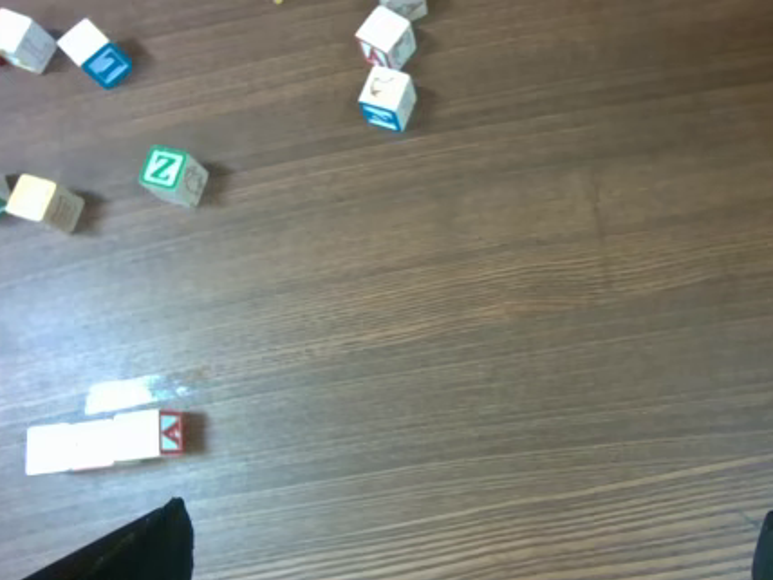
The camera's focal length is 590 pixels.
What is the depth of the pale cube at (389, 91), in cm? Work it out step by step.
Real size ≈ 4.1 cm
Opposite edges: (378, 126), (397, 71)
Apparent size = √((397 - 378)² + (126 - 71)²) = 58 px
Depth = focal length × real size / apparent size = 590 × 4.1 / 58 = 41.7 cm
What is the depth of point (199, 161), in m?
0.446
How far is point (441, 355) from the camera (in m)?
0.404
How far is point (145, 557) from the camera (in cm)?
8.2
